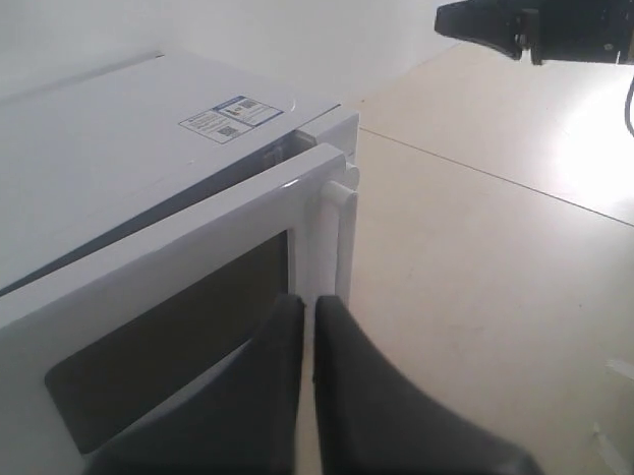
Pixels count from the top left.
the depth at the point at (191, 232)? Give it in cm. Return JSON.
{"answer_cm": 37.1}
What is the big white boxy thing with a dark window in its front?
It looks like a white microwave oven.
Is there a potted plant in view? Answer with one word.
No
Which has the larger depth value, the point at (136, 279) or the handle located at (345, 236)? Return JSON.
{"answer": "handle located at (345, 236)"}
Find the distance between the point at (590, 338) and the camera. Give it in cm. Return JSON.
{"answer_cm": 60.8}
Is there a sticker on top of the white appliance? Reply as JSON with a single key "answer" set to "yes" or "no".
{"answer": "yes"}
